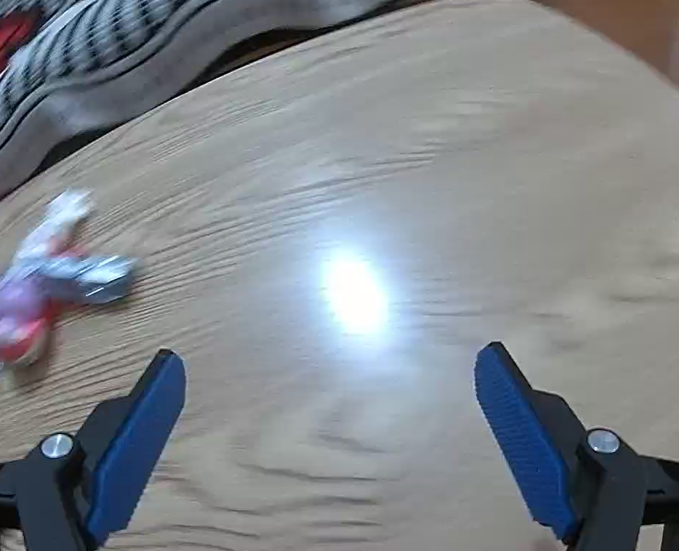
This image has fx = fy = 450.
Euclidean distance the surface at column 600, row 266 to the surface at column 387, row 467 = 15.5cm
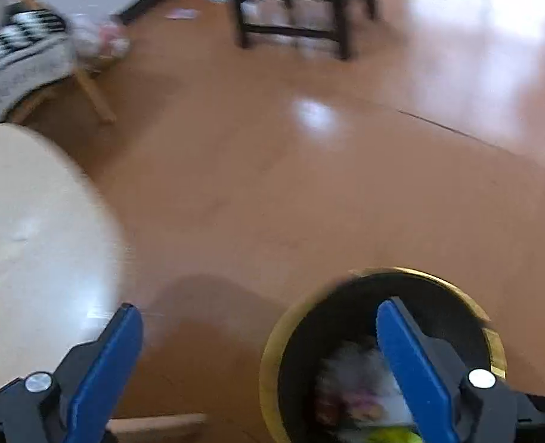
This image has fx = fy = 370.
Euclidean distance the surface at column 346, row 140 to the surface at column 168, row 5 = 149.2cm
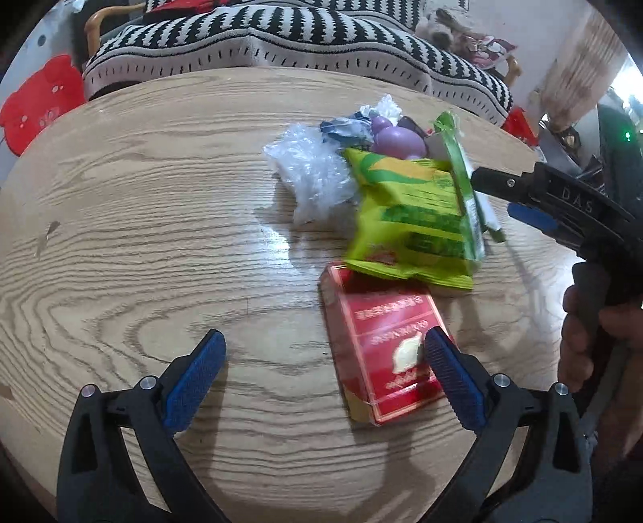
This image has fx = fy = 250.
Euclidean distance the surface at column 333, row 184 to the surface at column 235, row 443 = 15.5cm
